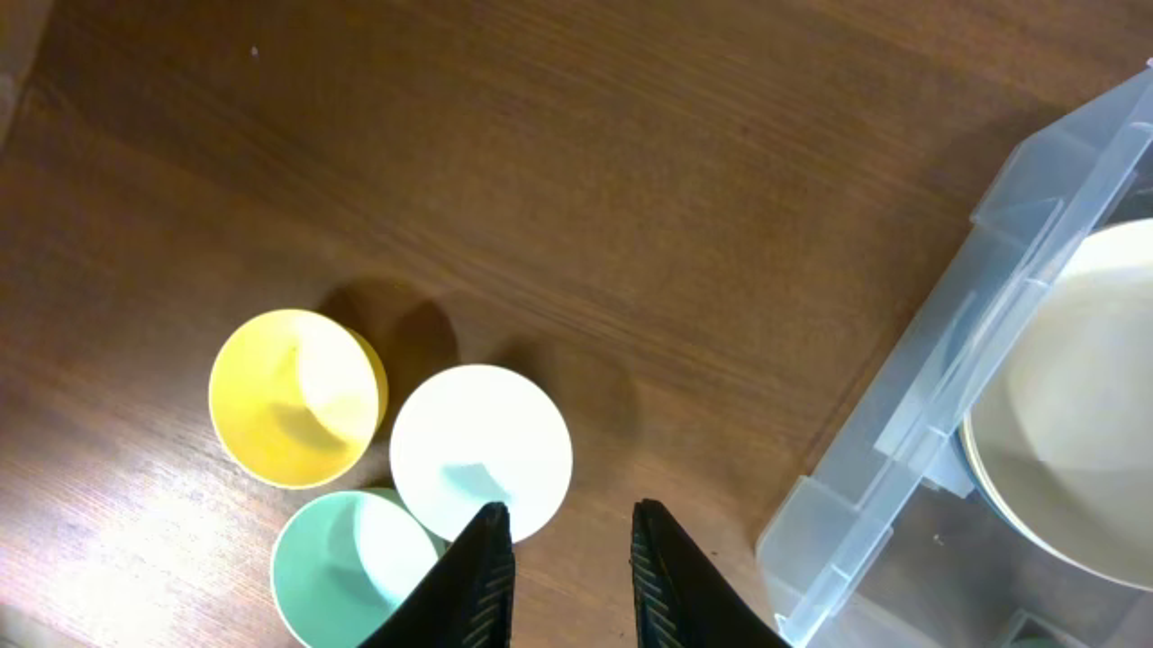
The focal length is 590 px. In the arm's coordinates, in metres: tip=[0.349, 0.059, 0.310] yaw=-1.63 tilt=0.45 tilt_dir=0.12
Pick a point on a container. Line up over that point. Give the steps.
Container: pixel (926, 591)
Where the gripper would land: (614, 367)
Gap right in the image ≈ 0.218 m
Gap up in the image ≈ -0.151 m
Image right, in the arm's axes = (cos(yaw), sin(yaw)) = (cos(-1.63), sin(-1.63)) = (-0.059, -0.998)
Image up, in the arm's axes = (-sin(yaw), cos(yaw)) = (0.998, -0.059)
Move = gap right × image right + gap up × image up = 0.218 × (-0.059, -0.998) + (-0.151) × (0.998, -0.059) = (-0.164, -0.209) m
Target = tip + move = (0.349, 0.059) + (-0.164, -0.209) = (0.185, -0.150) m
Length of the move = √((-0.164)² + (-0.209)²) = 0.266 m
Already lined up (within 0.02 m)? 0.266 ≥ 0.02, so no
